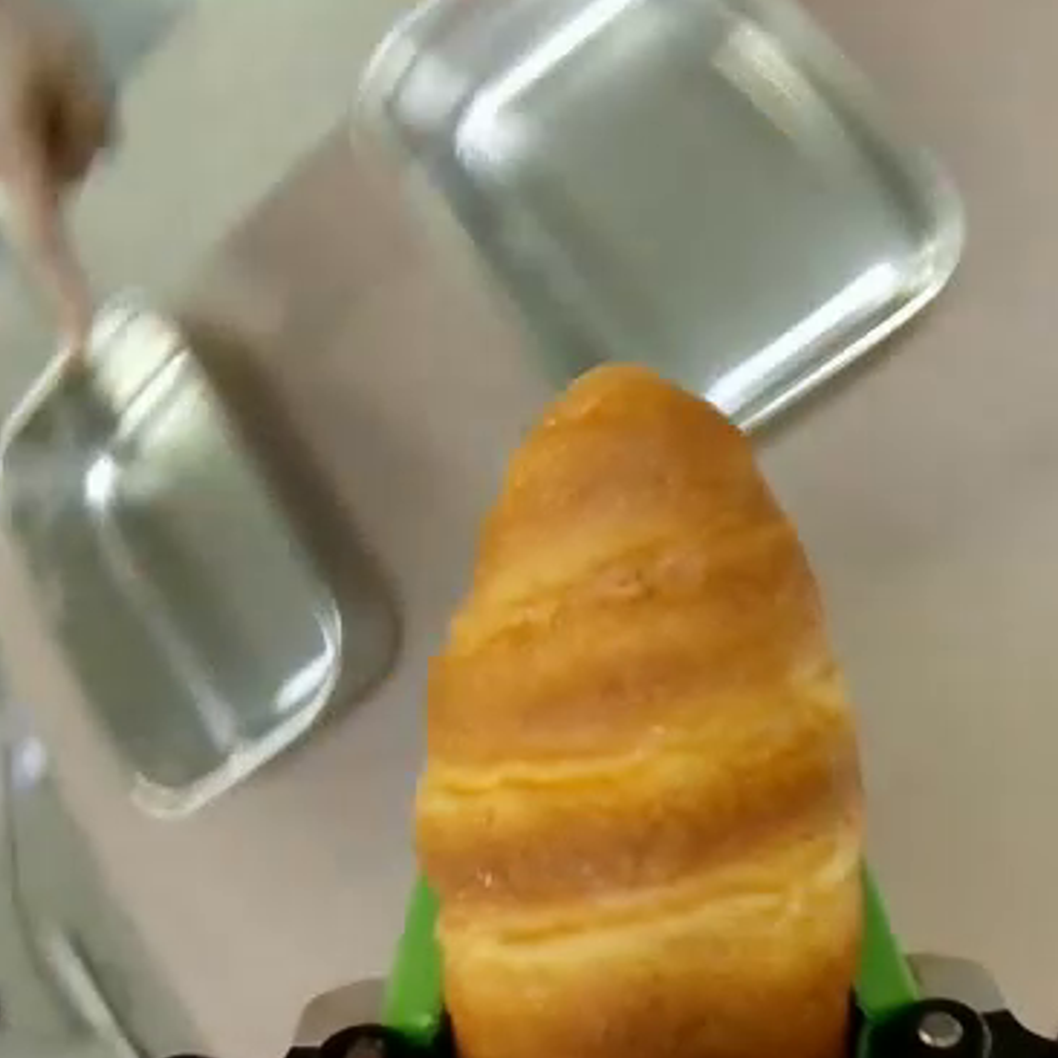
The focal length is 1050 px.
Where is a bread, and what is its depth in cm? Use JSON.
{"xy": [640, 790], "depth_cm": 10.7}
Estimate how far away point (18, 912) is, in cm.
182.2
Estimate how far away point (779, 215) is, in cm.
32.5
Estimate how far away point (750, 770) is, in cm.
10.8
